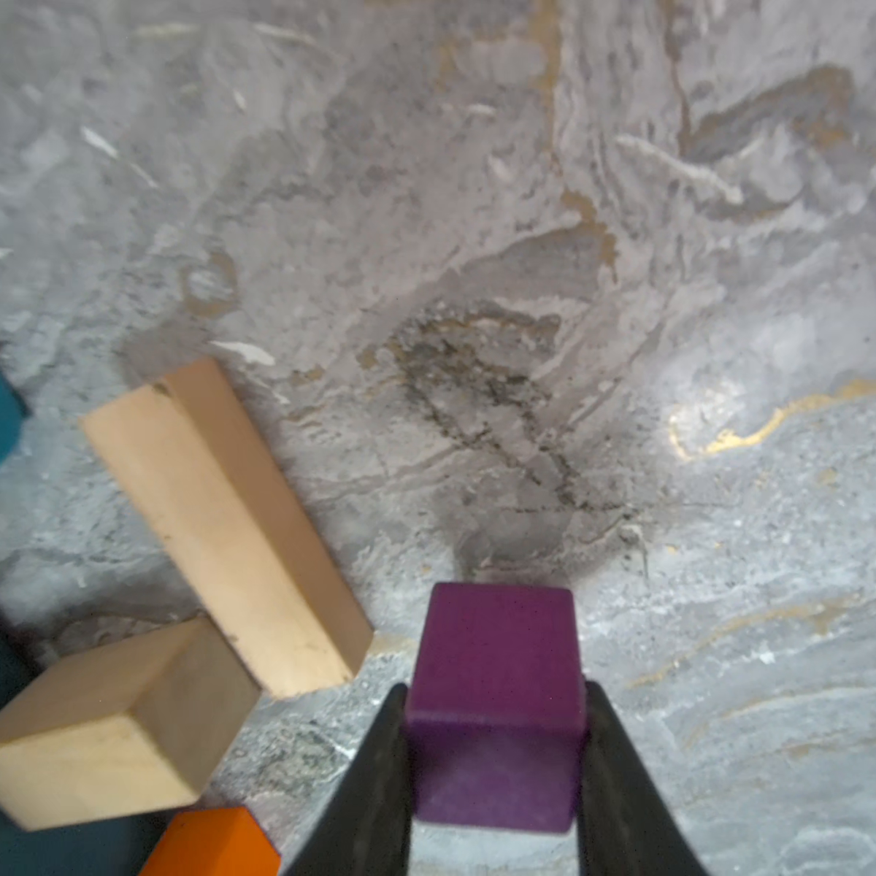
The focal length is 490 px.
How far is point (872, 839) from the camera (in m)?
0.14
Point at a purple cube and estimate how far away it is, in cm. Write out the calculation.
Location: (496, 704)
Opposite edges: (407, 698), (585, 712)
Apparent span = √((585 − 407)² + (712 − 698)²) = 179 px
Physical span ≈ 2.9 cm
Depth = focal length × physical span ÷ apparent span = 490 × 2.9 ÷ 179 = 7.9 cm
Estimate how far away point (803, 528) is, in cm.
10.4
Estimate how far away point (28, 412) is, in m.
0.12
